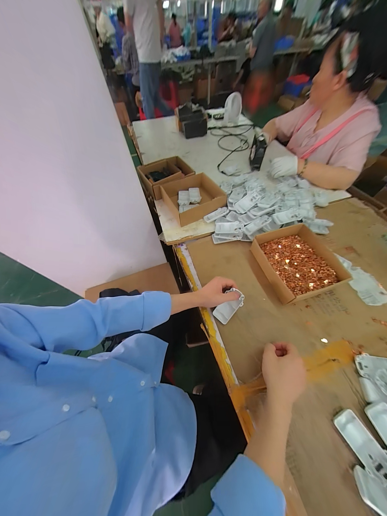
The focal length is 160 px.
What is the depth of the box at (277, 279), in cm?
49.7
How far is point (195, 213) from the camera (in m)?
0.63
